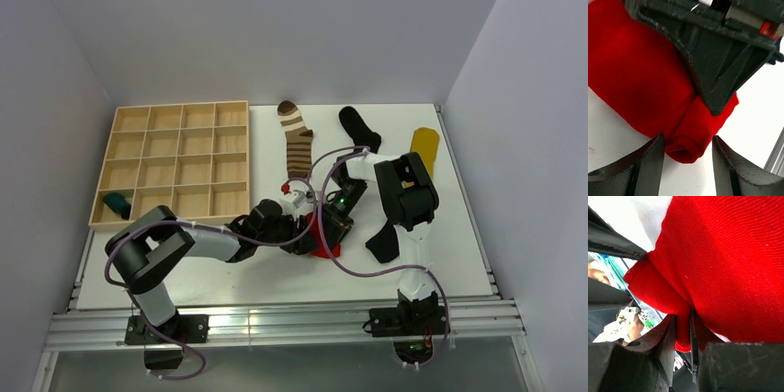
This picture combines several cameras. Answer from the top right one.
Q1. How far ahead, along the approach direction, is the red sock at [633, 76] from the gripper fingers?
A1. 3.9 centimetres ahead.

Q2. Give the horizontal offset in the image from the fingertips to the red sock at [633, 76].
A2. About 4.5 centimetres to the left.

